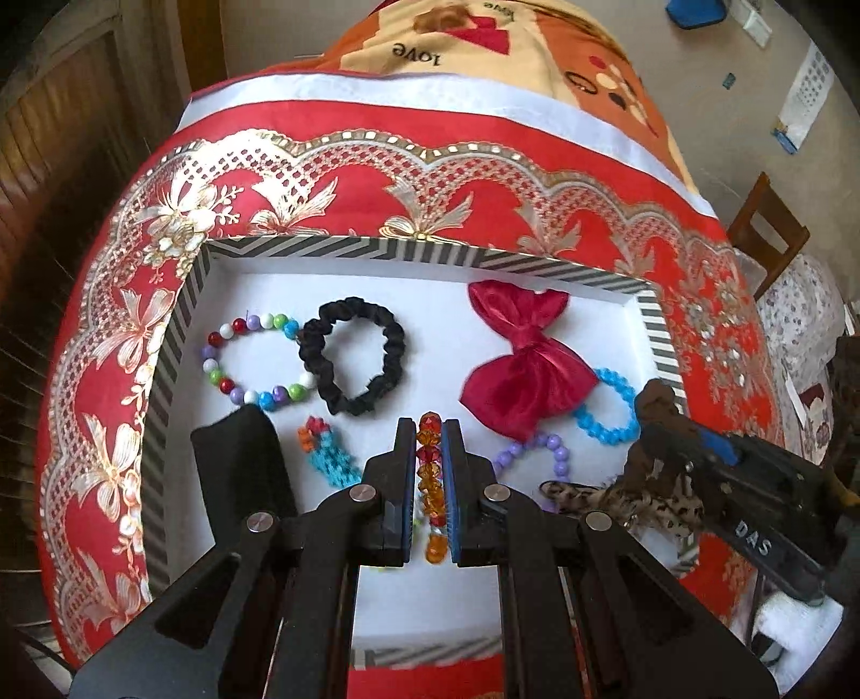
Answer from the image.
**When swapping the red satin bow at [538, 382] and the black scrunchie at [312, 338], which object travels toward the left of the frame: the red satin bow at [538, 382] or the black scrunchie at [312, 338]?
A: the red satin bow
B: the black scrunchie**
A

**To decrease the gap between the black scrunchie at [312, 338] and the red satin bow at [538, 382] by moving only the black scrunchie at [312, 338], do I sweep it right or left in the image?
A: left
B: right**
B

